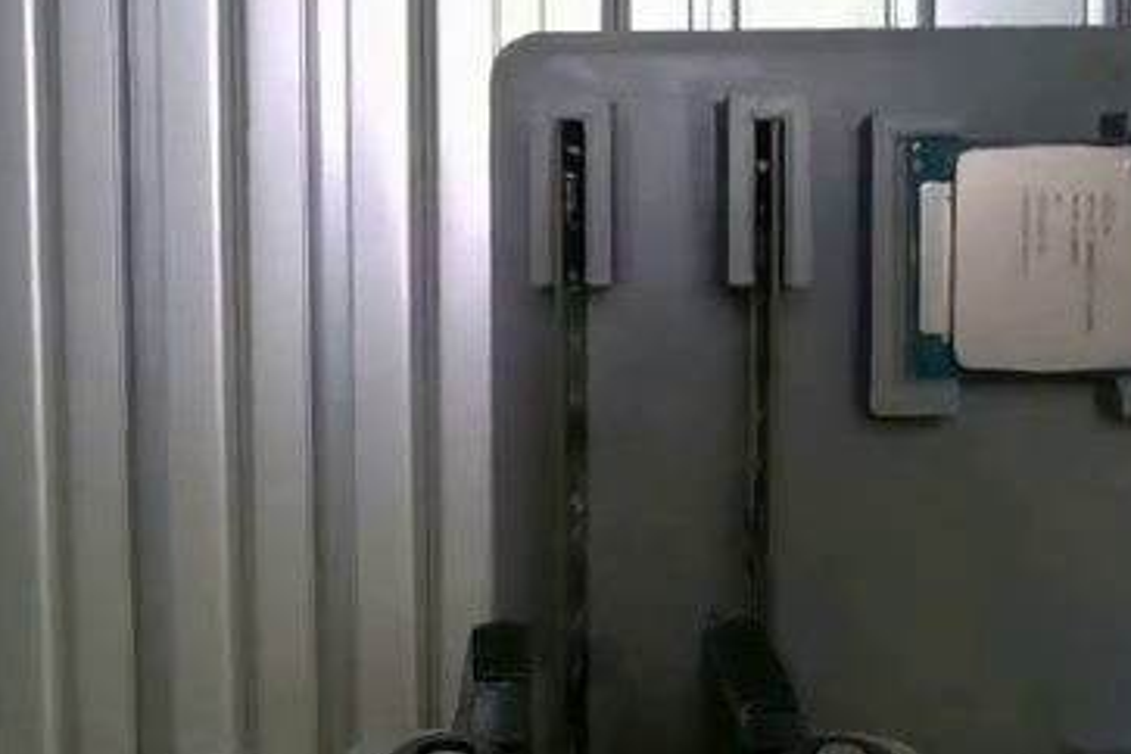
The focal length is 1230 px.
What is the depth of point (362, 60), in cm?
25.3
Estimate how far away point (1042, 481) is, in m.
0.242
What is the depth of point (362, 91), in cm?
25.3
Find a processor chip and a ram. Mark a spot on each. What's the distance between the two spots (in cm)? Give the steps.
Processor chip: at (1045, 260), depth ~ 22.8 cm
Ram: at (568, 528), depth ~ 23.8 cm
Difference across the image ~ 10.2 cm
Depth difference = 23.8 - 22.8 = 1.0 cm
Straight-line distance = sqrt(difference across the image**2 + depth difference**2) = sqrt(10.2**2 + 1.0**2) = 10.2 cm
